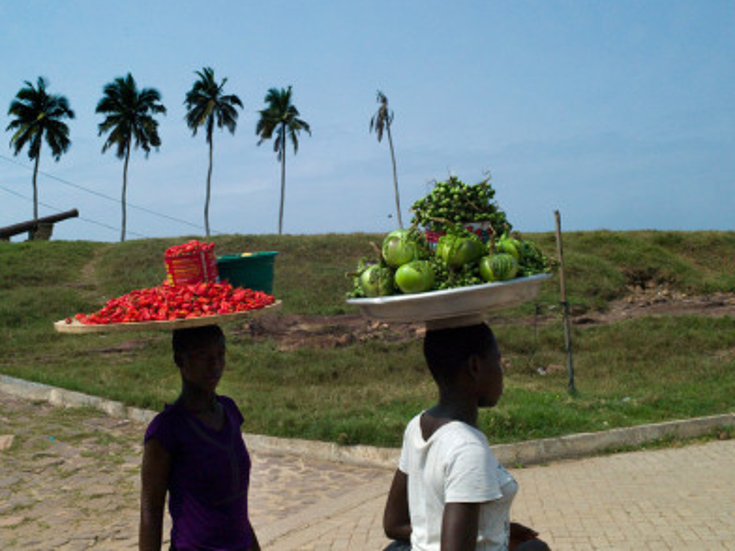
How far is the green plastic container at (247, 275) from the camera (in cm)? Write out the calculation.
Edges: (218, 272), (274, 272)
Physical size ≈ 31.8 cm
Apparent size = 274 - 218 = 56 px
Focal length ≈ 790 px
Depth = focal length * physical size / apparent size = 790 * 31.8 / 56 = 448.6 cm
